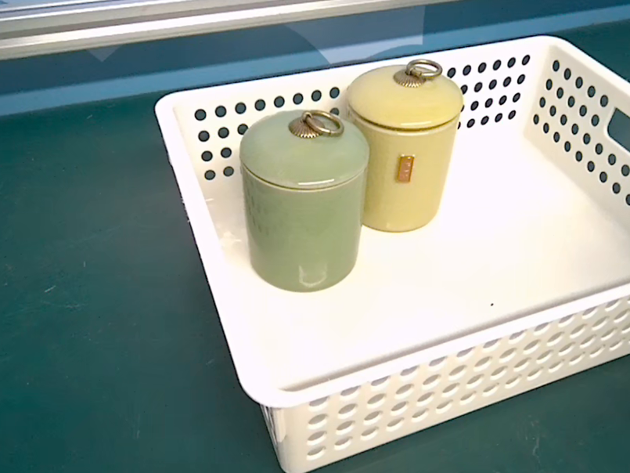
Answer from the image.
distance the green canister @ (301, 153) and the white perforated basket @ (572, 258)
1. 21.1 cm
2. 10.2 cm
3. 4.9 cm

1

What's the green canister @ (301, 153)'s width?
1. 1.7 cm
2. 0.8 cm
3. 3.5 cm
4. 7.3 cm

4

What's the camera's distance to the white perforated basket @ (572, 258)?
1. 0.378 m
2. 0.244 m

1

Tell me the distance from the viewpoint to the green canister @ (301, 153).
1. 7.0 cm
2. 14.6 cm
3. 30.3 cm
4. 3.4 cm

3

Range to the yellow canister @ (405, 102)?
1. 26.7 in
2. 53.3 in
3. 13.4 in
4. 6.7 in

3

